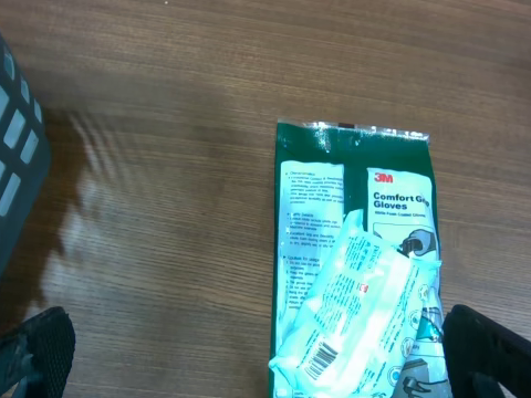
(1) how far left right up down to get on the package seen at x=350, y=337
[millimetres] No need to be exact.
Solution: right 57, down 106
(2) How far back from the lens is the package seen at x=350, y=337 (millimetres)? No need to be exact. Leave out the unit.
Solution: 227
